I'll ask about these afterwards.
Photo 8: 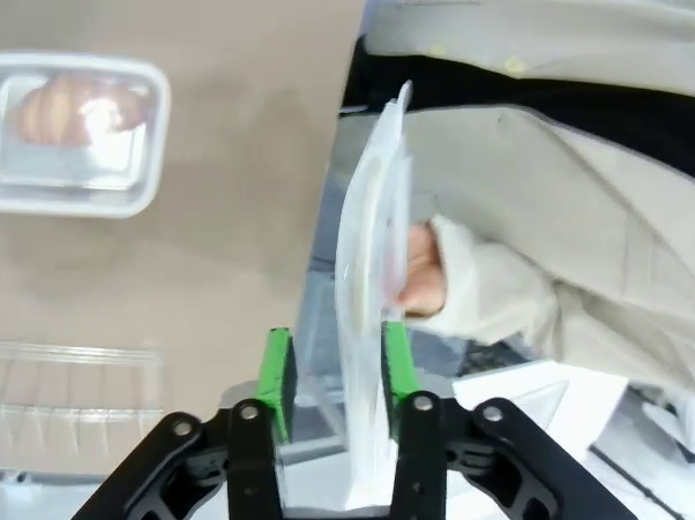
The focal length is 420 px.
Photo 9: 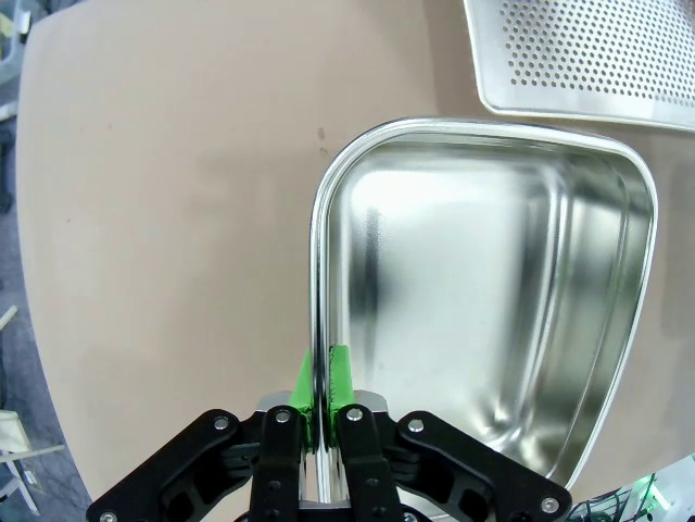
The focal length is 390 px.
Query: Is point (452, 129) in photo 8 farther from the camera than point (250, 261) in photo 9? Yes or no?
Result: Yes
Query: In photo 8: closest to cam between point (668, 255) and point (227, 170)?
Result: Point (668, 255)
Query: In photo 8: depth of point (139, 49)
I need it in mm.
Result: 328 millimetres
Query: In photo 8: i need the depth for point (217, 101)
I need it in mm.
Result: 383 millimetres
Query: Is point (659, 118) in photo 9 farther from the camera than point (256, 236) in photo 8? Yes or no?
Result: No
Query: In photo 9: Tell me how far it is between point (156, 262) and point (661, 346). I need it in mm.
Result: 529 millimetres
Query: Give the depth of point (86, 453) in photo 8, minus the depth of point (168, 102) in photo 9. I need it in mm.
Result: 148 millimetres
